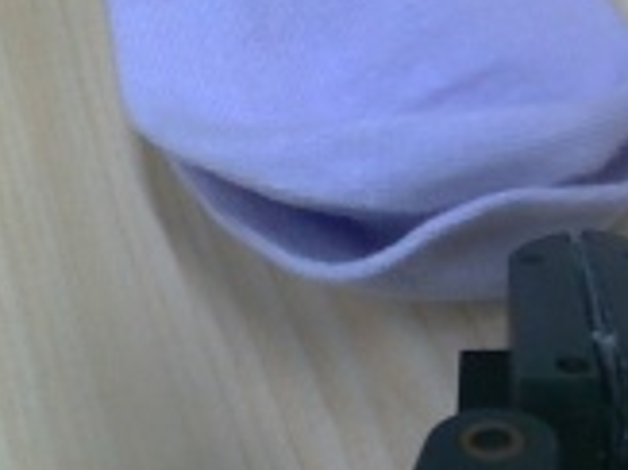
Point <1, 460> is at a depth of 13.1 cm.
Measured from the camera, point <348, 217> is 10.2 cm away.
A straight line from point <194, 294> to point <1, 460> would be 3.5 cm long.
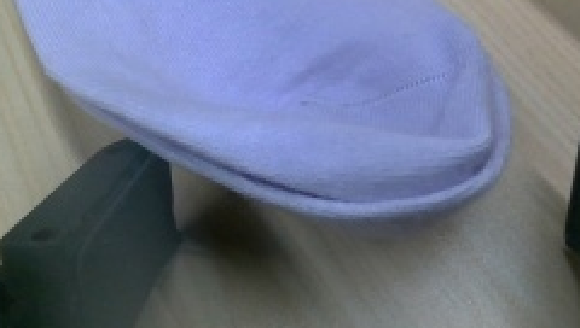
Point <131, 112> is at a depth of 9.6 cm.
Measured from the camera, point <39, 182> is 11.1 cm away.
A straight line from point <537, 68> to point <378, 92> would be 4.2 cm long.
